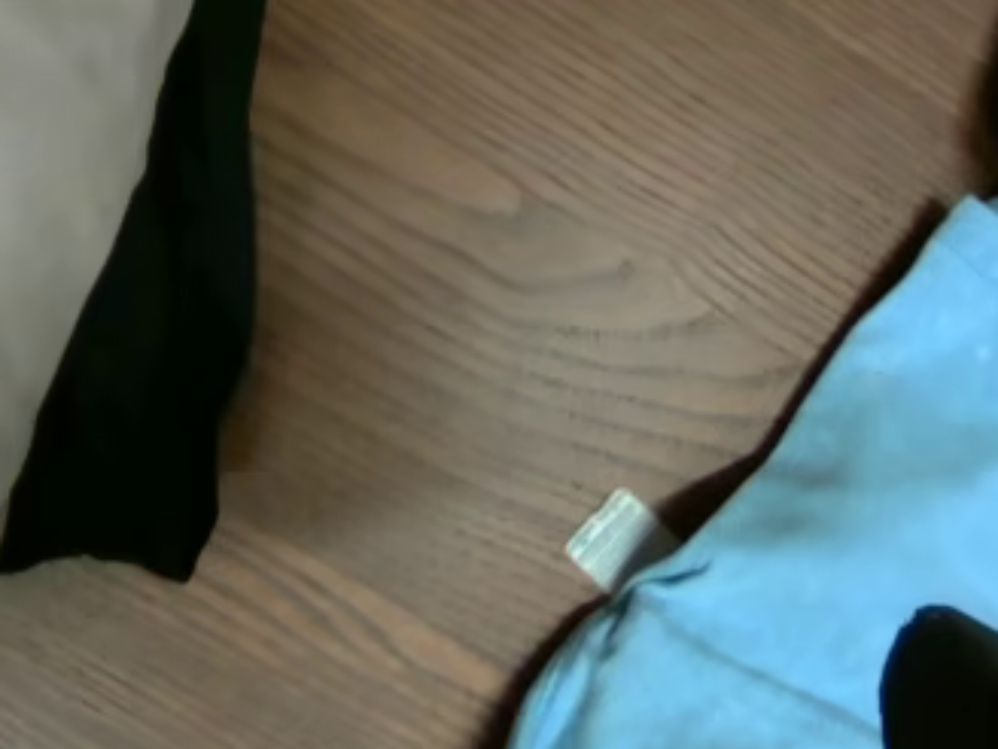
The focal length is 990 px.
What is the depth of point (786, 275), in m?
0.296
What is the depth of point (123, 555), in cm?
23.5
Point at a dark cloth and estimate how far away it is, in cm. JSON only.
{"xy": [114, 500], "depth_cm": 22.4}
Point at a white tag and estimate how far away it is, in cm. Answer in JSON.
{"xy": [622, 537], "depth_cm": 29.4}
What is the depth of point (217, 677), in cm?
28.4
